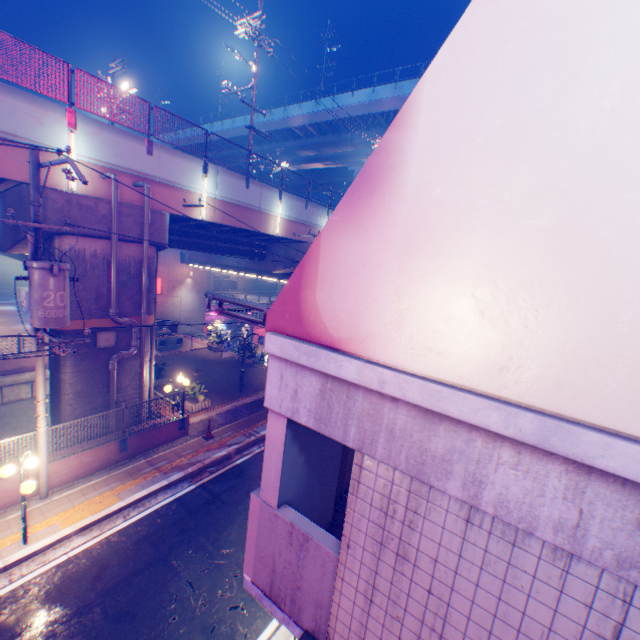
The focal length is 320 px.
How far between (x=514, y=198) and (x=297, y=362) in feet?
6.54

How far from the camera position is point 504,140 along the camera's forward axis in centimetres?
193

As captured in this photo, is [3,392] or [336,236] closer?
[336,236]

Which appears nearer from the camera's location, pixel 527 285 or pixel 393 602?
pixel 527 285

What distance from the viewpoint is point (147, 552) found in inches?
341

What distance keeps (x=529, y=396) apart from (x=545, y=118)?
1610 mm

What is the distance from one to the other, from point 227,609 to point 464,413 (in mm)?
8812

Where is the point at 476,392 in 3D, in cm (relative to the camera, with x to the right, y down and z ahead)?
(103, 48, 211)

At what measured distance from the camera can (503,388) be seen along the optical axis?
2.02 metres

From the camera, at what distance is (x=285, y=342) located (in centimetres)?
292

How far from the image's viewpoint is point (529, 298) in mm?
1912

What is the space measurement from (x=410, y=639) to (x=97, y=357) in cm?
1285

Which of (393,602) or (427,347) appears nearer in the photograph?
(427,347)

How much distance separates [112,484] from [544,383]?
13.0 meters

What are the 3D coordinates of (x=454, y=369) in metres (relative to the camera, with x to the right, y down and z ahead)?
(0.92, 0.34, 2.19)

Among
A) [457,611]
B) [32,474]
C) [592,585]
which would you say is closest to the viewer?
[592,585]

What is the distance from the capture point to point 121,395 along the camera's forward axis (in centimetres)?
1273

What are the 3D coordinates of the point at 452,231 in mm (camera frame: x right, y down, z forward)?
(882, -589, 2131)

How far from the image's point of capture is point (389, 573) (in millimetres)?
2582

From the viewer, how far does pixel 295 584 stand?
326cm

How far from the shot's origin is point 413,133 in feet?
7.32

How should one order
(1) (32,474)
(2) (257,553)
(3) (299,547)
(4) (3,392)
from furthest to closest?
1. (4) (3,392)
2. (1) (32,474)
3. (2) (257,553)
4. (3) (299,547)

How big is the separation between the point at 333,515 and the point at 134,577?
6.76 metres
